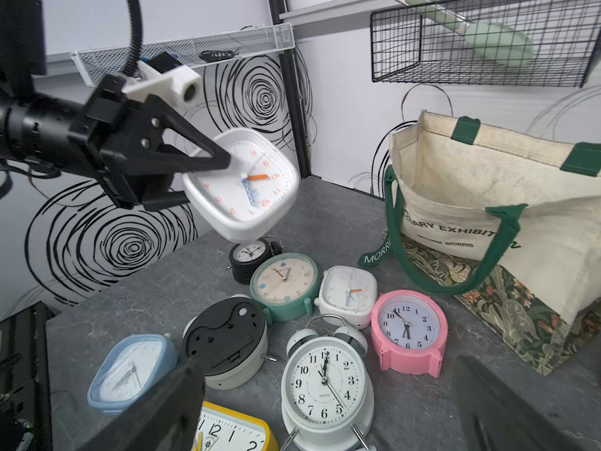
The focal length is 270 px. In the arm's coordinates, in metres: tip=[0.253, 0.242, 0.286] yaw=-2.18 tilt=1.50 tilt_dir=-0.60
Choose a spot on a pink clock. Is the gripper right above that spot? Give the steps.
Pink clock: at (408, 332)
Where the gripper would land: below the image
Gap right in the image ≈ 0.082 m
Gap up in the image ≈ 0.190 m
Image right, in the arm's axes = (cos(yaw), sin(yaw)) = (cos(-2.18), sin(-2.18)) = (-0.572, -0.820)
Image up, in the arm's axes = (-sin(yaw), cos(yaw)) = (0.820, -0.572)
Move = gap right × image right + gap up × image up = 0.082 × (-0.572, -0.820) + 0.190 × (0.820, -0.572) = (0.109, -0.176) m
Goal = tip + move = (0.253, 0.242) + (0.109, -0.176) = (0.362, 0.066) m
Length of the move = √(0.109² + (-0.176)²) = 0.207 m
Lined up (within 0.02 m)? 0.207 ≥ 0.02, so no
